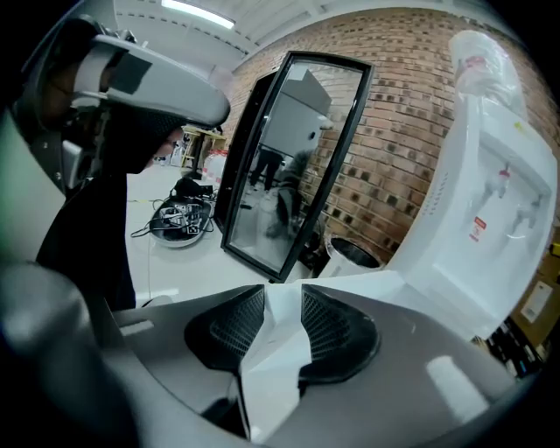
Along the viewing direction, how far away is the spot at x=203, y=180 (millimeters)?
Answer: Estimated at 1528mm.
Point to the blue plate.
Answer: I'd need a view that shows the blue plate, and this one doesn't.
Work out how far the door panel at x=302, y=166 is from the camera's viewpoint. Measure in millimeters.
Answer: 506mm or so.
